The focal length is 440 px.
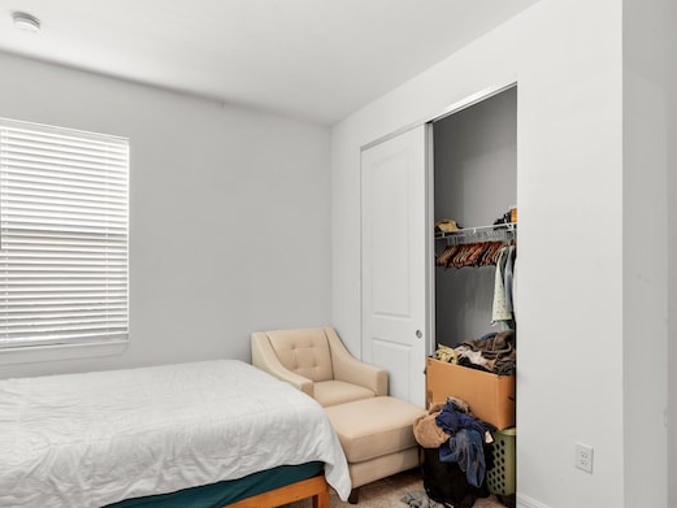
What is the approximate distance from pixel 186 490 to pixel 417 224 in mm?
2114

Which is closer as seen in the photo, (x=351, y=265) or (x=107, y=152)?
(x=107, y=152)

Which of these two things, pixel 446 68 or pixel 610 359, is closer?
pixel 610 359

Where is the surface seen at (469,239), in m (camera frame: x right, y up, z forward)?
(0.97, 0.11, 3.32)

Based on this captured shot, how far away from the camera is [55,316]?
2.86 meters

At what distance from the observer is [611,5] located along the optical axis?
202 centimetres

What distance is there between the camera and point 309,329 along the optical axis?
3803mm

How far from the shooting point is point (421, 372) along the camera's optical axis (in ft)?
9.99

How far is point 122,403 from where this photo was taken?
2.20m

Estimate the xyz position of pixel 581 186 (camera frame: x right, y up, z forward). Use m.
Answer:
(1.14, 0.32, 2.13)

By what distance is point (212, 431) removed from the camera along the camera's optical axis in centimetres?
196

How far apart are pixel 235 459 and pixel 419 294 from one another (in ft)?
5.41

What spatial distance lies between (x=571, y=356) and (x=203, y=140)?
2862mm

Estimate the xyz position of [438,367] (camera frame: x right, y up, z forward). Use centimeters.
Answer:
(63, -72, 283)

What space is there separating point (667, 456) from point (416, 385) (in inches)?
53.9

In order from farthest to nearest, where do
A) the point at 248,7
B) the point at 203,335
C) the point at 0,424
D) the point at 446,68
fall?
the point at 203,335, the point at 446,68, the point at 248,7, the point at 0,424

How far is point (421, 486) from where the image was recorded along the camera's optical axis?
106 inches

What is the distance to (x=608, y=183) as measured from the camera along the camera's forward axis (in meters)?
2.02

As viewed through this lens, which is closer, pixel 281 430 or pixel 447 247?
pixel 281 430

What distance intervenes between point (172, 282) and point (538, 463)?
2.60 meters

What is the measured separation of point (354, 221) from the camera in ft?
12.3

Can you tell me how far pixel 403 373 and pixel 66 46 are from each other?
3048 mm

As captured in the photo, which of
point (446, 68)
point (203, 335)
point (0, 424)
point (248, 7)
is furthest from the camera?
point (203, 335)
